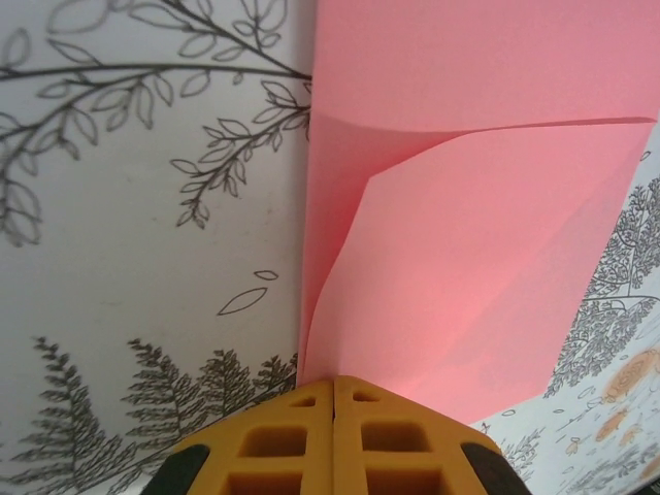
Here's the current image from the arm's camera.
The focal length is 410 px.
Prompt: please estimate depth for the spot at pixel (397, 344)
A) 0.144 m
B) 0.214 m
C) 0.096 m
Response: C) 0.096 m

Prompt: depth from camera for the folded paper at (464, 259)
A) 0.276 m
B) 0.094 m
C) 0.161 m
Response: B) 0.094 m

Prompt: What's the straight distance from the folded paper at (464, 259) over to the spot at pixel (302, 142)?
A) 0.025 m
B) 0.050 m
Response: B) 0.050 m

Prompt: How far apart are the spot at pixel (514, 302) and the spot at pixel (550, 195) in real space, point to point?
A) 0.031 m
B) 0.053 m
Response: A) 0.031 m

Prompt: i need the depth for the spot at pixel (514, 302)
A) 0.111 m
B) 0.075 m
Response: A) 0.111 m

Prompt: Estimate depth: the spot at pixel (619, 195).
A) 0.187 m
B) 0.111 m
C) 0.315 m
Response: B) 0.111 m

